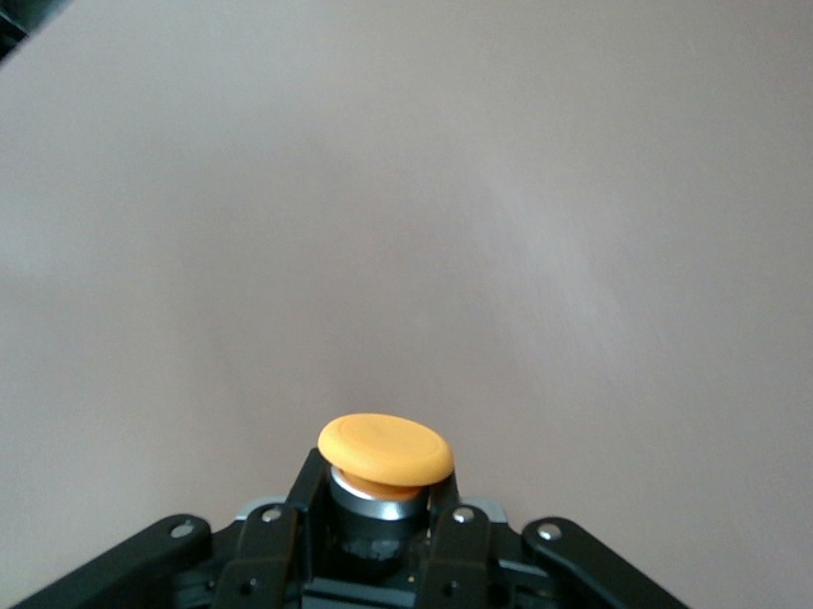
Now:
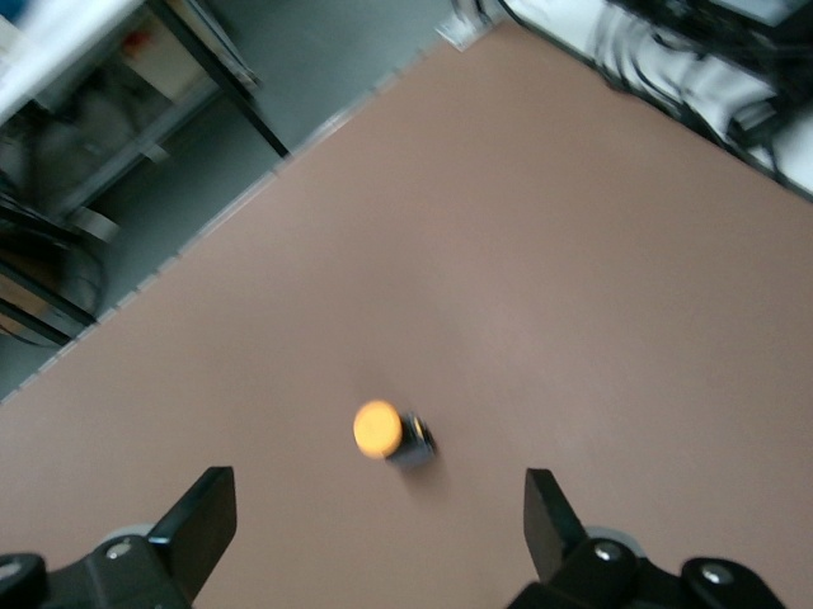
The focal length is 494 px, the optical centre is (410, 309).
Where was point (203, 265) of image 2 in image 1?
out of view
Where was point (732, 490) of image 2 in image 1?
[740, 71]
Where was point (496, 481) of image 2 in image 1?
[455, 105]
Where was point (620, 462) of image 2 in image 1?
[606, 63]
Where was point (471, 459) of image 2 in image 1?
[430, 89]
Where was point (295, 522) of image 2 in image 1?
[231, 179]
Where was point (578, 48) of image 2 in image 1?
out of view
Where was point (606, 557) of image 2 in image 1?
on the gripper
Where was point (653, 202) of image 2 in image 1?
out of view
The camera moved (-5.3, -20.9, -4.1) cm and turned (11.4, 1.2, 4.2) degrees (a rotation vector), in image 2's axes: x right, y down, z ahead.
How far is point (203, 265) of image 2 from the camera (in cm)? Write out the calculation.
In image 1: out of view, so can't triangulate
Depth ~ 65.0 cm
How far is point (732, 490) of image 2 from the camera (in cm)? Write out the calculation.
In image 1: (740, 71)
Lens distortion: small
Without the rotation = (740, 71) rotated by (-11.4, -1.2, -4.2) degrees = (688, 164)
Shift in y = 164 - 490 = -326 px
Pixels from centre = 164 - 309 = -145 px
Depth = (focal length * move down - pixels from centre * move ahead) / shift = (494 * (-20.9) - (-145) * (-4.1)) / (-326) = (-10324.6 - 594.5) / (-326) = -10919.1 / (-326) = 33.5 cm
